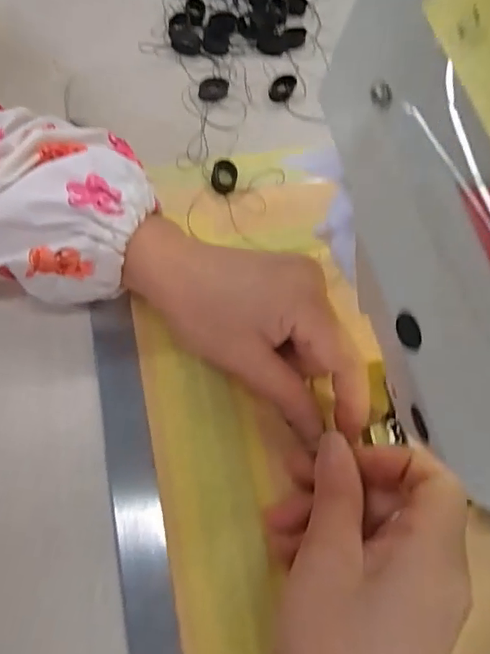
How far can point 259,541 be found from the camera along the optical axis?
257 mm

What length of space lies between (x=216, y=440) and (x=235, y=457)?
0.012 m

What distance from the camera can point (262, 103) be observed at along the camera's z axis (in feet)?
1.115

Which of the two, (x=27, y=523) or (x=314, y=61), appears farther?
(x=314, y=61)

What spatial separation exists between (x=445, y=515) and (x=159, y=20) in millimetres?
349

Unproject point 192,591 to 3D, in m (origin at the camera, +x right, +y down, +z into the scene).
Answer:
(-0.025, 0.114, 0.248)

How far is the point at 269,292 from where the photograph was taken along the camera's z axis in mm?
231

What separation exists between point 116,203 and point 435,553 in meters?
0.186

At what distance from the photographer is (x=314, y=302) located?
9.18 inches

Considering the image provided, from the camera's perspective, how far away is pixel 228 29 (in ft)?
1.167

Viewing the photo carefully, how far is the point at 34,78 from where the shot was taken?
320mm

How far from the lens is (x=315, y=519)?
8.92 inches

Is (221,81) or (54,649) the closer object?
(54,649)

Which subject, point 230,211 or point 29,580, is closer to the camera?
point 29,580

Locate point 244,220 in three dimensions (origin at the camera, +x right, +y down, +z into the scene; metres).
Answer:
(-0.001, -0.067, 0.314)

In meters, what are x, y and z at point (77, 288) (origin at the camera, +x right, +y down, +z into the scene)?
(-0.084, -0.020, 0.249)

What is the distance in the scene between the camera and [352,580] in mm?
210

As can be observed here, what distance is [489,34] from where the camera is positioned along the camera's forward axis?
9.0 cm

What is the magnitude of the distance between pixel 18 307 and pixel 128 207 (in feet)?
0.301

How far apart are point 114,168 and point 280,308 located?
4.08 inches

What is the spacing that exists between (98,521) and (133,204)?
0.504ft

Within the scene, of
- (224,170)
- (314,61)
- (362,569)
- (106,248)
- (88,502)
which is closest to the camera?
(362,569)

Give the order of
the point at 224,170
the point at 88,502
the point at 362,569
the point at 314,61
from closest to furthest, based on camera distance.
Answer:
1. the point at 362,569
2. the point at 88,502
3. the point at 224,170
4. the point at 314,61
